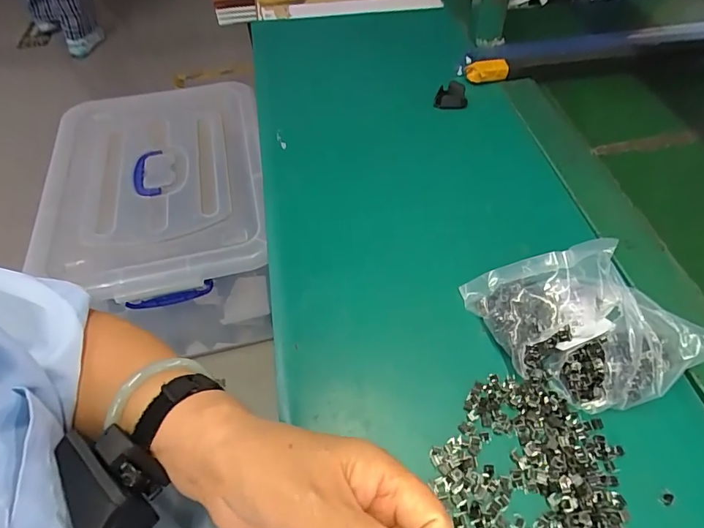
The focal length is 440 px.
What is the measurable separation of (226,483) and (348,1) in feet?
2.438

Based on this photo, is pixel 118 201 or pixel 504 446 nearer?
pixel 504 446

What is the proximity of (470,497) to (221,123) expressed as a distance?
111.1cm

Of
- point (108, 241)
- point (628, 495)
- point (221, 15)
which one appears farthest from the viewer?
point (108, 241)

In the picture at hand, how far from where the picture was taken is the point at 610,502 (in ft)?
0.868

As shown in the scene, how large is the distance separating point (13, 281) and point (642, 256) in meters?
0.495

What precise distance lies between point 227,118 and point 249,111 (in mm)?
72

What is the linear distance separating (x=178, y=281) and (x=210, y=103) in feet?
1.832

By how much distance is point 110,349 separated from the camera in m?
0.296

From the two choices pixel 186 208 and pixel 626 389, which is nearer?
pixel 626 389

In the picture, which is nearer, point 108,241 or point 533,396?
point 533,396

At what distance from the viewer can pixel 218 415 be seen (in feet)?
0.762

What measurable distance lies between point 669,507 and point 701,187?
47.9 centimetres

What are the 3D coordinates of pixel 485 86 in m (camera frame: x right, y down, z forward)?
(0.171, -0.227, 0.555)

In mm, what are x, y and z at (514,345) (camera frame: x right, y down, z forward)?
(120, 60, 318)

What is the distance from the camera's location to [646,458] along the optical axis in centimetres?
28.5

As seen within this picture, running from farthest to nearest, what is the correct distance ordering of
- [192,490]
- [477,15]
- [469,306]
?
[477,15], [469,306], [192,490]

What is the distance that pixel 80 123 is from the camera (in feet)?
3.641

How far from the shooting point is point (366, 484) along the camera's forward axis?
19.9cm

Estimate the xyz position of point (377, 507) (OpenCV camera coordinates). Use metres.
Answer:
(0.012, 0.111, 0.198)

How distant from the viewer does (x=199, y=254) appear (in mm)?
853

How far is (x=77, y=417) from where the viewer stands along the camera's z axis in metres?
0.263

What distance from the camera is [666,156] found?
1.800ft
